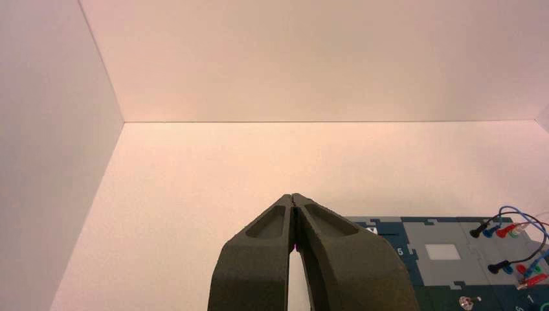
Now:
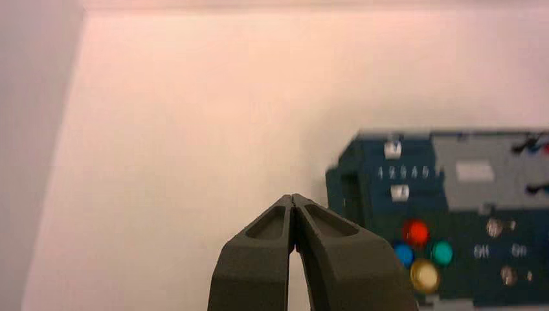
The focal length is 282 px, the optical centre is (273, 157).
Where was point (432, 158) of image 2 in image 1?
[404, 240]
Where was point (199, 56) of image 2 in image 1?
[207, 154]
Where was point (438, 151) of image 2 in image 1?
[409, 234]
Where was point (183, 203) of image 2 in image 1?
[184, 283]
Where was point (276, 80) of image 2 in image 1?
[270, 174]
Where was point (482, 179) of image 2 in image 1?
[449, 258]
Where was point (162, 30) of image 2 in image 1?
[177, 133]
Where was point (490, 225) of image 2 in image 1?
[462, 302]
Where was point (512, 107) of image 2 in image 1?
[471, 198]
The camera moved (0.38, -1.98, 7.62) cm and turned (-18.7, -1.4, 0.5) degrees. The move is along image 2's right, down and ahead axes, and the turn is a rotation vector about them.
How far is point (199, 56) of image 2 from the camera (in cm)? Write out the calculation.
Same point in image 1: (207, 154)
Lens distortion: small
Corrected for the turn = (207, 154) rotated by (18.7, 1.4, -0.5) degrees = (210, 59)
Parallax in x = 210 - 199 = 11 px
Pixels from centre = 210 - 273 = -63 px
Depth = (focal length * move right - pixels from centre * move ahead) / parallax = (282 * 0.38 - (-63) * 7.62) / 11 = (107.16 - (-480.06)) / 11 = 587.22 / 11 = 53.4 cm
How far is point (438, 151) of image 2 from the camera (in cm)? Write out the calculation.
Same point in image 1: (409, 234)
Lens distortion: small
Corrected for the turn = (409, 234) rotated by (18.7, 1.4, -0.5) degrees = (413, 139)
Parallax in x = 413 - 438 = -25 px
Pixels from centre = 413 - 273 = 140 px
Depth = (focal length * move right - pixels from centre * move ahead) / parallax = (282 * 0.38 - 140 * 7.62) / (-25) = (107.16 - 1066.8) / (-25) = -959.64 / (-25) = 38.4 cm
